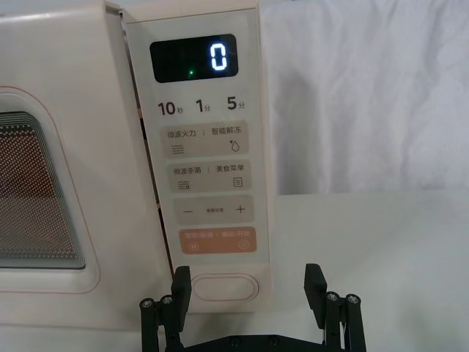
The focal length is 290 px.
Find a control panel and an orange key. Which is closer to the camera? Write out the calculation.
Control panel: at (212, 132), depth ≈ 19.1 cm
Orange key: at (218, 241), depth ≈ 22.2 cm
Compare the depths: 19.1 < 22.2
Closer to the camera: control panel
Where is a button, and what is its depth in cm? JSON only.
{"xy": [226, 287], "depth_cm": 23.9}
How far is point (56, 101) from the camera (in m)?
0.185
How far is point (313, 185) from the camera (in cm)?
56.3
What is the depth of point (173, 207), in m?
0.214
